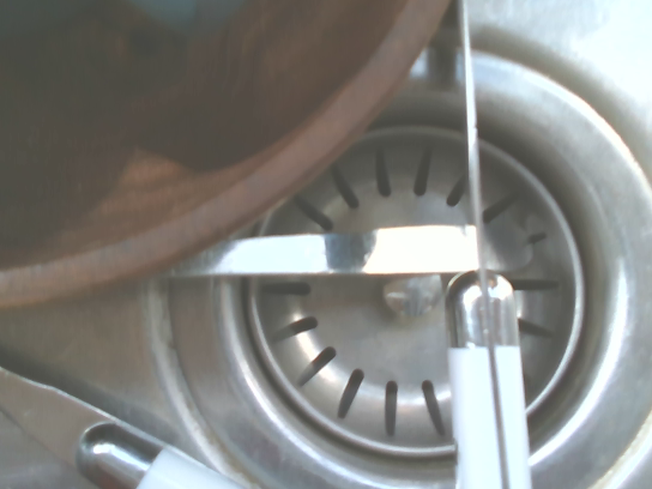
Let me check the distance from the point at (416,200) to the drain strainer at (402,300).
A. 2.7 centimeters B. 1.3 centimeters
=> A.
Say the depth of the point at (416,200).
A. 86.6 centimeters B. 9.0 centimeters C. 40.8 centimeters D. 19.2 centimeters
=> D.
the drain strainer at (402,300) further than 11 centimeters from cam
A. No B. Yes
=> B.
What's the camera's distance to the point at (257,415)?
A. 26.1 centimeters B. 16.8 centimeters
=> B.
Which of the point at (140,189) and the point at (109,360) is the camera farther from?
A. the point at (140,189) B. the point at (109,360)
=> B.
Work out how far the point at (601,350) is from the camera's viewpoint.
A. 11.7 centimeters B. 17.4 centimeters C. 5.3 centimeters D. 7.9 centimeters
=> B.
